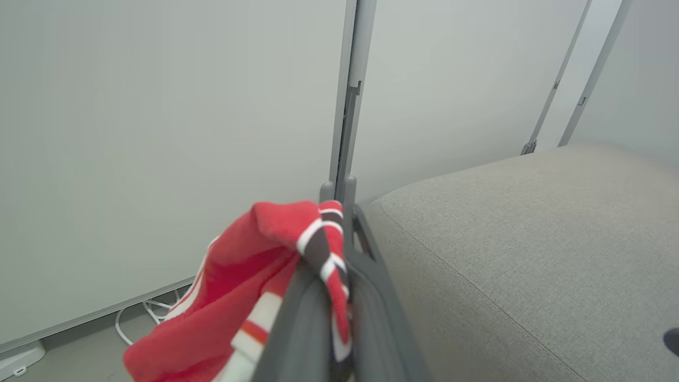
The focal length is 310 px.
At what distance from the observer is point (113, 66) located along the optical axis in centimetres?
45.4

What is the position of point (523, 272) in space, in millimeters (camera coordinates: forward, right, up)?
(410, 251, -112)

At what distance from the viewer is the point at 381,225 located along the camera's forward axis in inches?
21.64

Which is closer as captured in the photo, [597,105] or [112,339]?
[112,339]

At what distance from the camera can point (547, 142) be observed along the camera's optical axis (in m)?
1.361

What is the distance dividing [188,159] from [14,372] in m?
0.519

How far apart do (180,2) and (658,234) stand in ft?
2.850

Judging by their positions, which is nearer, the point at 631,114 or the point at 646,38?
the point at 646,38

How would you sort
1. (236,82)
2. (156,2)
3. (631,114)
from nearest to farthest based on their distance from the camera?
(156,2), (236,82), (631,114)

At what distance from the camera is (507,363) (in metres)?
0.358

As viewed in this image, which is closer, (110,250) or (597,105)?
(110,250)

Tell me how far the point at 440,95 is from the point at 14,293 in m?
1.037

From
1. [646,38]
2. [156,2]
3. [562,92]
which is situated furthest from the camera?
[562,92]

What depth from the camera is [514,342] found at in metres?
0.359

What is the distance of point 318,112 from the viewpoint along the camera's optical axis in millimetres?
699

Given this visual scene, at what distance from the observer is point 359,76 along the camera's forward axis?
71.7 centimetres

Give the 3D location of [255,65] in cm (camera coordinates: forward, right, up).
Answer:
(57.1, -15.3, 23.1)

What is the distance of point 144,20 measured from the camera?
1.474 feet

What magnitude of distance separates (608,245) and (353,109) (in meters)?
0.560

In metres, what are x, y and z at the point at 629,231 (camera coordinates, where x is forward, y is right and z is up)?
(0.496, 0.493, -0.069)

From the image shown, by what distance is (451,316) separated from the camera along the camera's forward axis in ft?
1.381

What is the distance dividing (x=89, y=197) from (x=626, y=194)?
1.026 m

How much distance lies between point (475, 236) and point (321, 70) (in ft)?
1.474
